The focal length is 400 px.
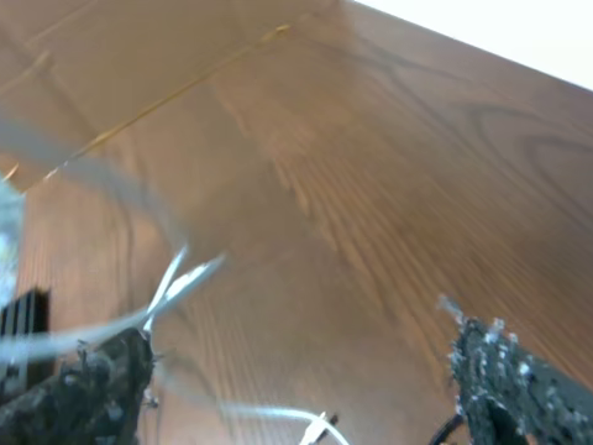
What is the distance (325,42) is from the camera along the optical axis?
30.14 inches

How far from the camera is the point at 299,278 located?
0.448 metres

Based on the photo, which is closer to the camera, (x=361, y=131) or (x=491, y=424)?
(x=491, y=424)

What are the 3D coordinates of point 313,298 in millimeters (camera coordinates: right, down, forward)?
(18, 80, 425)

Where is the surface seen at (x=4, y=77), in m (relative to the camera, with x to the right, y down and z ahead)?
(-0.541, -0.269, 0.727)

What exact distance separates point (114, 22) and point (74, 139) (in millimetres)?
253

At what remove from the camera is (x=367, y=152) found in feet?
1.754

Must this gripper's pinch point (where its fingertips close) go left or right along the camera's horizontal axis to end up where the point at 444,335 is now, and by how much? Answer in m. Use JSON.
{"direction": "right", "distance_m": 0.131}

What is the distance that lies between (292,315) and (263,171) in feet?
0.805

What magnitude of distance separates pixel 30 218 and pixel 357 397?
0.723 metres

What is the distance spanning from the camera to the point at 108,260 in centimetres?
59.5

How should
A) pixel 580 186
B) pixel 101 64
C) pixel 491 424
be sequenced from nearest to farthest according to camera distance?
pixel 491 424
pixel 580 186
pixel 101 64

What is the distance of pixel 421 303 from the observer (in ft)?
1.245

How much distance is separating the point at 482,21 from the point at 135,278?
595 millimetres

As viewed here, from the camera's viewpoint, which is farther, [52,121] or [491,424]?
[52,121]

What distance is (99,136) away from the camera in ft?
2.801

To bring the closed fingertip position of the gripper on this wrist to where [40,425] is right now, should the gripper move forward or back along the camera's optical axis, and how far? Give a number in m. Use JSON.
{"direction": "back", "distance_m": 0.035}

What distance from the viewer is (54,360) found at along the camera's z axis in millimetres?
503

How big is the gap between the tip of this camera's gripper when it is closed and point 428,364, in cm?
28.8

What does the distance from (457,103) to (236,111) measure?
378mm

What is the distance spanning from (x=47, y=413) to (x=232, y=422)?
0.349 metres

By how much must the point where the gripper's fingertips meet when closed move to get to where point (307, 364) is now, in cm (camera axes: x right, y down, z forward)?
(1.1, 10.1, 28.9)

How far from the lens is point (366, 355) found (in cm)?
36.8

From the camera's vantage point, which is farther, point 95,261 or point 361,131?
point 95,261

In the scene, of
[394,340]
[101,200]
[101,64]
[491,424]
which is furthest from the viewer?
[101,64]

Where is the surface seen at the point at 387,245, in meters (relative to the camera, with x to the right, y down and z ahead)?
(0.098, 0.025, 0.433)

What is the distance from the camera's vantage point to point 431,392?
0.330m
